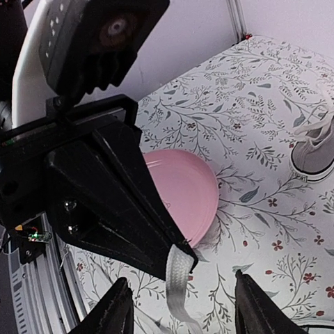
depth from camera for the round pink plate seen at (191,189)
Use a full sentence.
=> Looking through the camera, the round pink plate seen at (191,189) is about 35.8 cm away.
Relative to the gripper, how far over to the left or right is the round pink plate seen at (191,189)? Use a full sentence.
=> The lateral move that lines the hand up with the round pink plate seen at (191,189) is 1.7 cm to the right.
